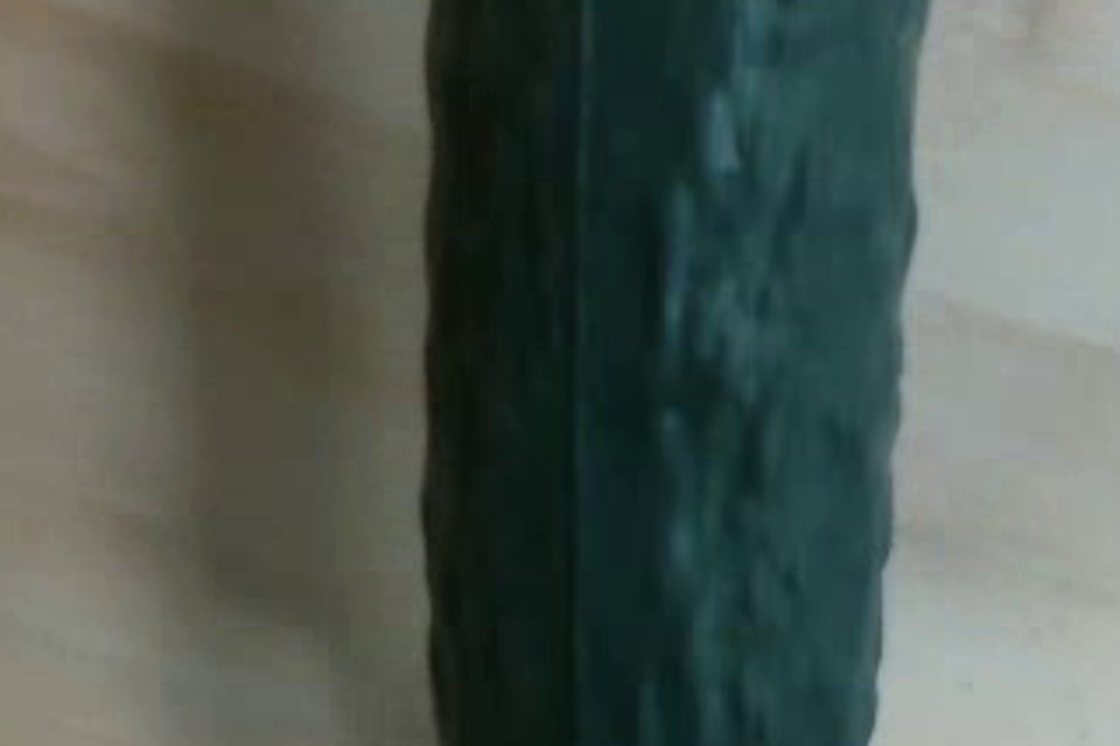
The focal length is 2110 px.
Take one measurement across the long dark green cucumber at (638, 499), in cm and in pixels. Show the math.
True span ~ 3.1 cm
Edges: (428, 497), (887, 503)
Apparent span = sqrt((887 - 428)**2 + (503 - 497)**2) = 459 px
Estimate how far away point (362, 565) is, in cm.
22.3
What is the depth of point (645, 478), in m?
0.135
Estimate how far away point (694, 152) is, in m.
0.129
